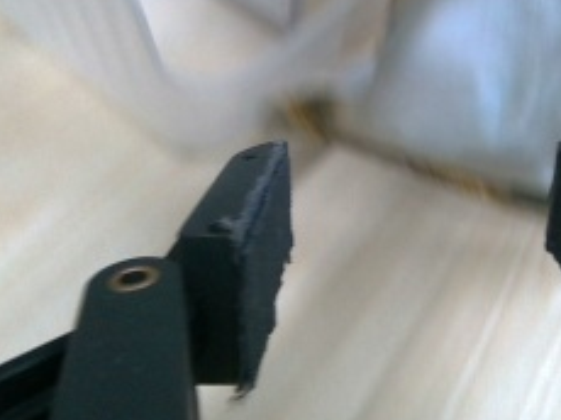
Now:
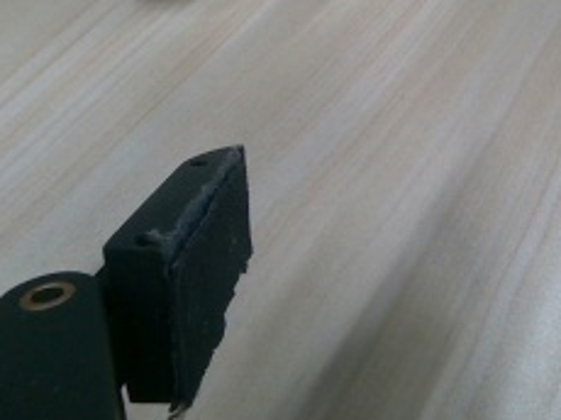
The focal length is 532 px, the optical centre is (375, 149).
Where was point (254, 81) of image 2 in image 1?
hidden
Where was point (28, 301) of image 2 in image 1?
on the gripper
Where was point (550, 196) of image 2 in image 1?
[488, 323]
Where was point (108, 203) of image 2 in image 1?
hidden
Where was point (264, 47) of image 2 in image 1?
hidden
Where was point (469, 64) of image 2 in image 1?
[428, 211]
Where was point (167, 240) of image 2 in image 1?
on the gripper
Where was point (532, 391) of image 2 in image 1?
out of view
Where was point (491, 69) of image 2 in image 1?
[446, 215]
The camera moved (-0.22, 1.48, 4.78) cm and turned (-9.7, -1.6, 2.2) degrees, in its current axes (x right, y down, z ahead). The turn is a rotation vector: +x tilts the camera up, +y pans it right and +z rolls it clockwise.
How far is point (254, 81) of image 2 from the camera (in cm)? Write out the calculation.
Same point in image 1: hidden, so can't triangulate
Depth by eye ~ 15.7 cm
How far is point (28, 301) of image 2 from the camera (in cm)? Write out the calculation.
Same point in image 1: it moves with the camera, so can't triangulate
Depth by eye ~ 6.2 cm
